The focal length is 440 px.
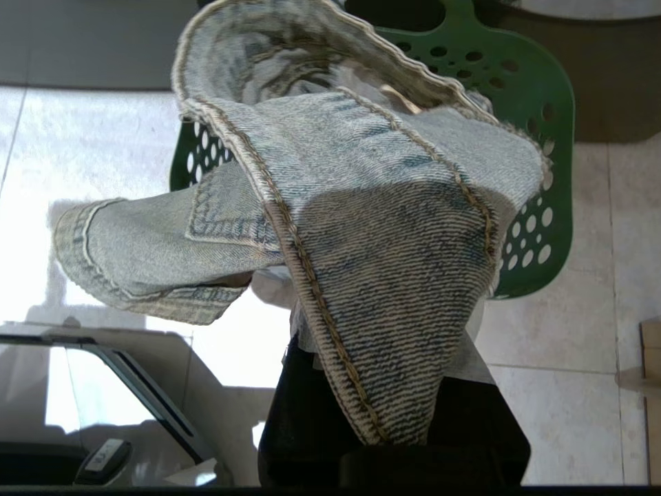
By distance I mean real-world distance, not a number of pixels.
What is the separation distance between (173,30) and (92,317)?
1.411 ft

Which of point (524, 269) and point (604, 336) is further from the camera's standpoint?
point (604, 336)

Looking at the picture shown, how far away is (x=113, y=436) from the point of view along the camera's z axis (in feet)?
1.381

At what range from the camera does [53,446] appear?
1.364 feet

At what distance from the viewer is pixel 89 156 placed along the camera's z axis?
2.363 feet

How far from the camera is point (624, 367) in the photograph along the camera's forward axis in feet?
2.291

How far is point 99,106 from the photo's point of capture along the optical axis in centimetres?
74.0

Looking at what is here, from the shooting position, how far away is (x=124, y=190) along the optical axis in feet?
2.340

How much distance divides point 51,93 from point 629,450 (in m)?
1.088

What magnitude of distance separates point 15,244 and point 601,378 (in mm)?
939

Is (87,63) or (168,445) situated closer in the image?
(168,445)

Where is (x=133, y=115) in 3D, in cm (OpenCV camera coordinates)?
(-33.0, -22.1, 74.0)

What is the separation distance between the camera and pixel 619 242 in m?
0.741

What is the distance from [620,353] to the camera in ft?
2.305

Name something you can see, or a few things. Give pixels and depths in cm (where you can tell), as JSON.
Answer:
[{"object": "green laundry basket", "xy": [560, 124], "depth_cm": 47.7}, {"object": "faded denim garment", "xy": [368, 228]}]

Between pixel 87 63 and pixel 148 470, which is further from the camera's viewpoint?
pixel 87 63

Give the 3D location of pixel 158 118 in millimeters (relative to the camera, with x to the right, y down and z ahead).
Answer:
(-288, -216, 741)

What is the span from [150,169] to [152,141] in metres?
0.049
